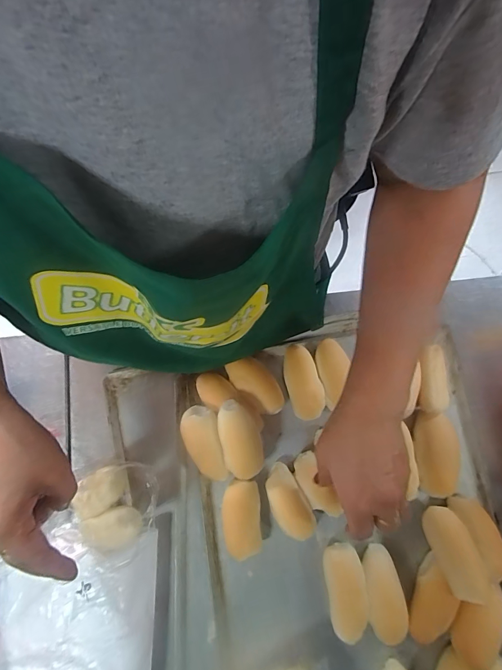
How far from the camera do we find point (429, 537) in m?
0.367

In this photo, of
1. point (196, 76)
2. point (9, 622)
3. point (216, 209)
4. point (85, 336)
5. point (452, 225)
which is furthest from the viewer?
point (9, 622)

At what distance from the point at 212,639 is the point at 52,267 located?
1.354 ft

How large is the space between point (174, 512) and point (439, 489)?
0.297 metres

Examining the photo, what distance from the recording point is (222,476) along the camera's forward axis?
38.8cm

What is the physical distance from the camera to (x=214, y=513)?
40.2 centimetres

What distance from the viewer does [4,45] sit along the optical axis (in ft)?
0.400

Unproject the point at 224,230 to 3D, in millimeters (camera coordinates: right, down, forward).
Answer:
(-14, -54, 184)

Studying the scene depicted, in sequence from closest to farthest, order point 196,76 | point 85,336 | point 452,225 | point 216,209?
point 196,76
point 216,209
point 85,336
point 452,225

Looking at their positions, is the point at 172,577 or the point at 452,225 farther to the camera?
the point at 172,577

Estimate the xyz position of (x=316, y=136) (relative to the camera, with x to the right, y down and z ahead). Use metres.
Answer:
(0.030, -0.092, 0.164)

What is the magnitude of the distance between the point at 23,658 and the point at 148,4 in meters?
0.525

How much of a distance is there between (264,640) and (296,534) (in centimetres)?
12.4

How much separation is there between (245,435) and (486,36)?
1.117ft

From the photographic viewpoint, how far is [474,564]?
34.6 cm

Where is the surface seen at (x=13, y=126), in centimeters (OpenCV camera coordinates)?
(-9.7, -8.5, 14.4)

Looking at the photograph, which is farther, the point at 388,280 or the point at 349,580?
the point at 349,580

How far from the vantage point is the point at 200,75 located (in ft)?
0.441

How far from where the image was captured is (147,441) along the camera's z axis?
0.424m

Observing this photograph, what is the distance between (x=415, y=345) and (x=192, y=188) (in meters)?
0.212

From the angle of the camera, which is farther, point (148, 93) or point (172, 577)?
point (172, 577)

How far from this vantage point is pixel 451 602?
1.185 feet

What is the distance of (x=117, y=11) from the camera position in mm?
118
